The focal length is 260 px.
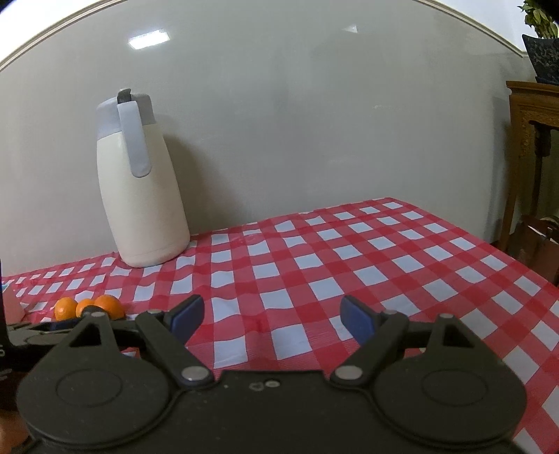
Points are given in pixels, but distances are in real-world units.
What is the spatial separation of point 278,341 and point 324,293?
3.13 inches

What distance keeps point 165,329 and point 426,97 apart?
68.1 centimetres

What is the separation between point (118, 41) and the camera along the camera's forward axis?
327mm

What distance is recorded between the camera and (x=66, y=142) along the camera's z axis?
0.378 meters

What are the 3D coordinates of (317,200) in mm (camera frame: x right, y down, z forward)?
(90, -75, 521)

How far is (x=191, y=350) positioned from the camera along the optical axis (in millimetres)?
210

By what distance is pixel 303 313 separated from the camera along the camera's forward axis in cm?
24.1

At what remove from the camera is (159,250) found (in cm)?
36.5

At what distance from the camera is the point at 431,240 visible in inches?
12.74

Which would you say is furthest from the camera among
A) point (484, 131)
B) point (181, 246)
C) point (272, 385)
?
point (484, 131)

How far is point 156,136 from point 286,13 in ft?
1.158

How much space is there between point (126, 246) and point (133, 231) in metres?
0.031

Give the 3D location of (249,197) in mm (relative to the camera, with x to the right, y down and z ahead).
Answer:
(-45, -77, 494)

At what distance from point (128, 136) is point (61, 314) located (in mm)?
234

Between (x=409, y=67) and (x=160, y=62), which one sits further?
(x=409, y=67)

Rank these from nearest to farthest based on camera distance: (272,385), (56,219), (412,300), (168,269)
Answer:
(272,385), (412,300), (168,269), (56,219)

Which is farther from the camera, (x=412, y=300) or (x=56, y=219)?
(x=56, y=219)

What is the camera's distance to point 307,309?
24.5 cm

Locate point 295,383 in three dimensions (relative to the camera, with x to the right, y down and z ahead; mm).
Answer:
(5, 34, 54)

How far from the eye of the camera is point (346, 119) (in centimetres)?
47.1

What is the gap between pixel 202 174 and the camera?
46.2 centimetres

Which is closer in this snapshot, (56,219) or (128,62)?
(128,62)

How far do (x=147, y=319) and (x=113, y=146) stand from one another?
0.316m
